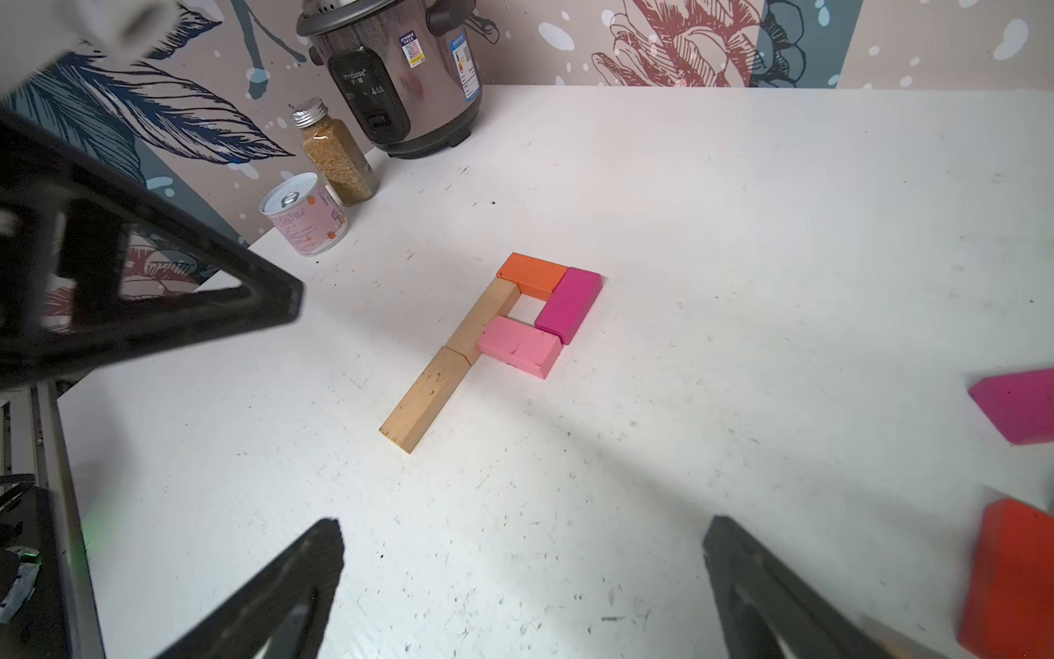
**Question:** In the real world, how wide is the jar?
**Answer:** Approximately 2.3 in.

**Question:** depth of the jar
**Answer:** Approximately 18.2 in.

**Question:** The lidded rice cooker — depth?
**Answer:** Approximately 17.4 in.

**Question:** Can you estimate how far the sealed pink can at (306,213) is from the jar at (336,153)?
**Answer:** Approximately 3.5 in.

